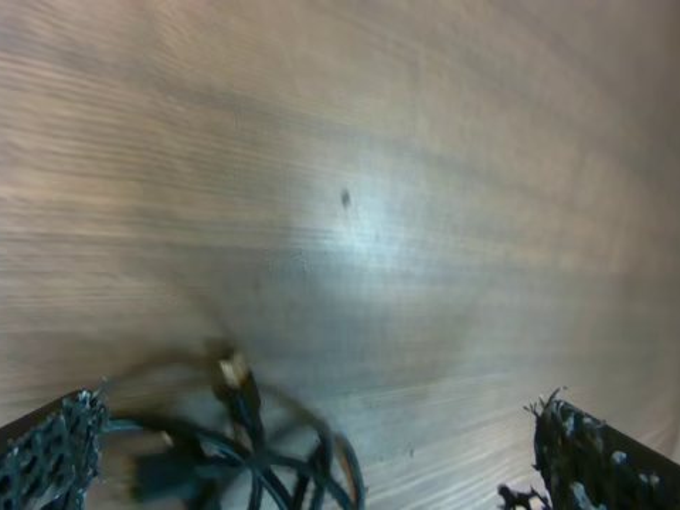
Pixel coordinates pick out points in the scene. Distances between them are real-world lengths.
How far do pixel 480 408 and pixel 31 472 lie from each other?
313 millimetres

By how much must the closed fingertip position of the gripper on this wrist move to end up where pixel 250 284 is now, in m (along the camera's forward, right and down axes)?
(0.098, -0.034, -0.022)

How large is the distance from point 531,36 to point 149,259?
265 mm

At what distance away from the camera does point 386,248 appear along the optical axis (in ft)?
0.790

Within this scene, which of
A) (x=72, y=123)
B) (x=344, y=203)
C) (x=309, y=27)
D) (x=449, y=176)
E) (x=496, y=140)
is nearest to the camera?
(x=72, y=123)

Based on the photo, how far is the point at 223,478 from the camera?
7.97 inches

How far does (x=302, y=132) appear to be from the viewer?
19.5 centimetres

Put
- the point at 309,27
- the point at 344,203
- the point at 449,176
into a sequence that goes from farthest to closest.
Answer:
the point at 449,176
the point at 344,203
the point at 309,27

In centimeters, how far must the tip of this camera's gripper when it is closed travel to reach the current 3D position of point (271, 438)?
13.5

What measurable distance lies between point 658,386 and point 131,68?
0.717 metres

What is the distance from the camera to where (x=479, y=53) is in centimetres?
26.0

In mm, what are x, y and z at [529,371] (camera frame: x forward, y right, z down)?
(372, 151, 94)

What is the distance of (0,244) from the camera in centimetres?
13.5

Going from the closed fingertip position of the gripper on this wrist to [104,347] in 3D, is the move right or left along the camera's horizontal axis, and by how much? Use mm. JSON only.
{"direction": "left", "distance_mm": 80}

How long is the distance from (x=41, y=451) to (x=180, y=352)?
0.104 m

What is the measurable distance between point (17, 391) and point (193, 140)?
0.103 meters

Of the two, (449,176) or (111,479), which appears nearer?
(111,479)

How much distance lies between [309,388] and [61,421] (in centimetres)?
15.4

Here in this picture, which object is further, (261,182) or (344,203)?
(344,203)

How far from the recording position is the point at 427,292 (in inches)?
10.61

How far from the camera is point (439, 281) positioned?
0.275 m

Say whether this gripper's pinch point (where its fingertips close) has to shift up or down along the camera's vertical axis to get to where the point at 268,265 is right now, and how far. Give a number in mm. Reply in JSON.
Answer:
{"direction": "up", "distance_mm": 29}

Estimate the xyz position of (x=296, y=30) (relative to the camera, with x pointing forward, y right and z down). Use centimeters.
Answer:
(18.5, -1.8, -9.1)

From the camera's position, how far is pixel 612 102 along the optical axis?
0.377m

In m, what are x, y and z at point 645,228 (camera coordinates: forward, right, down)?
(0.477, 0.312, -0.027)

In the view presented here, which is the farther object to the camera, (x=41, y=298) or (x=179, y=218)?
(x=179, y=218)

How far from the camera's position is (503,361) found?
1.123ft
